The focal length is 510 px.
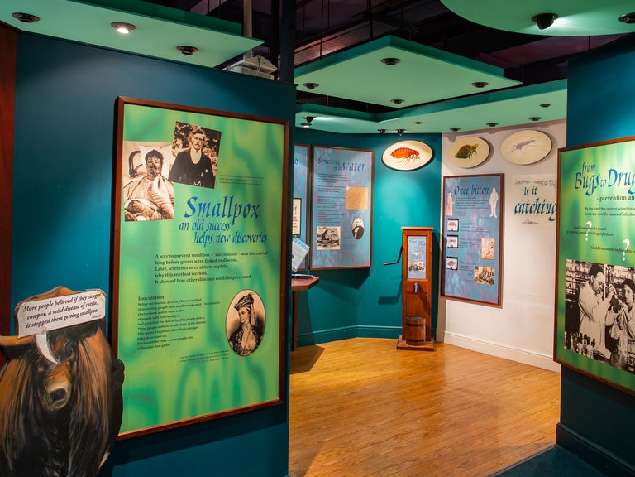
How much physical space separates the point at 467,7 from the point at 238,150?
4.50 feet

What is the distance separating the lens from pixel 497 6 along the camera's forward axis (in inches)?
98.3

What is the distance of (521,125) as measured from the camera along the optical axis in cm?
568

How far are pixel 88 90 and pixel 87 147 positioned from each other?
24cm

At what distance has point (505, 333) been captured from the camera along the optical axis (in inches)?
228

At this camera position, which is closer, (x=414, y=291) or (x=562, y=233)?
(x=562, y=233)

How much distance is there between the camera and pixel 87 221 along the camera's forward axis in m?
2.26

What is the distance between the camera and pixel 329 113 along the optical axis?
5.44m

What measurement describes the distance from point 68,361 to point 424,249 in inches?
197

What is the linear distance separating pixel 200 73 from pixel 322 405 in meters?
2.99

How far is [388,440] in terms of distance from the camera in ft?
12.2

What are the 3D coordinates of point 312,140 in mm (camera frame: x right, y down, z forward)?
(-61, -1221, 6366)

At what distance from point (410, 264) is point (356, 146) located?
1.71 meters

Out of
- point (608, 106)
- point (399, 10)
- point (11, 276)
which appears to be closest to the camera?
point (11, 276)

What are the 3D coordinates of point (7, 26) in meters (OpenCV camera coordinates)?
(-1.16, -0.80, 1.99)

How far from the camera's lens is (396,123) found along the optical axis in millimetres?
5881

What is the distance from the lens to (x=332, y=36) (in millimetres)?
5183

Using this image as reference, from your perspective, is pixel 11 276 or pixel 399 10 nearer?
pixel 11 276

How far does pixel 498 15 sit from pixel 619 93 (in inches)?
39.3

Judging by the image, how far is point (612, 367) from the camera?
3018 mm

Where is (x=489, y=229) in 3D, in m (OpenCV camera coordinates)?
(2.05, -0.10, 5.96)

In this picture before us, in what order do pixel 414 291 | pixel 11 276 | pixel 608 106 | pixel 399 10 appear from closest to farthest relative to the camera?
pixel 11 276
pixel 608 106
pixel 399 10
pixel 414 291

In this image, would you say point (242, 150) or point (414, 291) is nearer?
point (242, 150)
